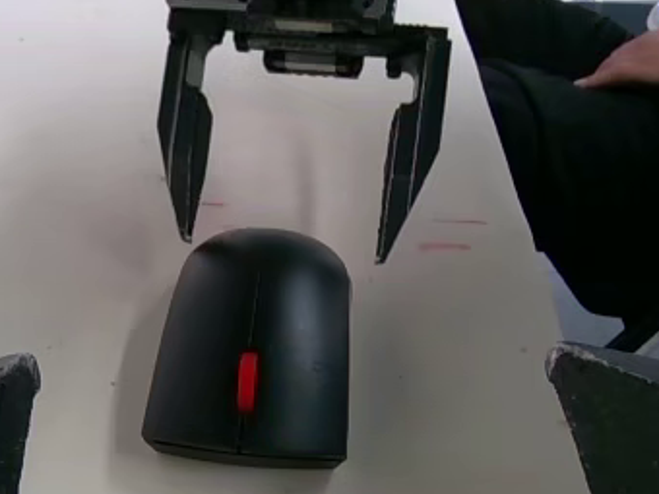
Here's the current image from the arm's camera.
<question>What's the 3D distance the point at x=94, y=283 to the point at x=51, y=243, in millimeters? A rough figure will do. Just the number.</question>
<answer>35</answer>
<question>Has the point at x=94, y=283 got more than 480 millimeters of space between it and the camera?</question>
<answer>No</answer>
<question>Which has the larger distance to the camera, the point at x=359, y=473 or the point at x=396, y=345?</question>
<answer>point at x=396, y=345</answer>
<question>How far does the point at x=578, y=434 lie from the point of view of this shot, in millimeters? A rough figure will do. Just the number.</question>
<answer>101</answer>
